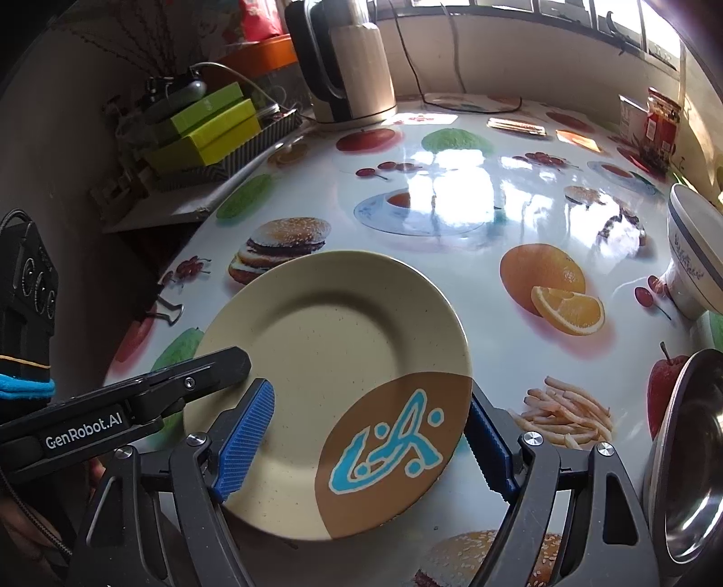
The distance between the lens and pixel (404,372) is 114 millimeters.
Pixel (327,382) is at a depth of 126 millimeters.
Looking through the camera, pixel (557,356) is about 124 millimeters away.
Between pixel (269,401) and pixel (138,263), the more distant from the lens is pixel (138,263).
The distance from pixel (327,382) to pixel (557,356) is 125 millimeters.
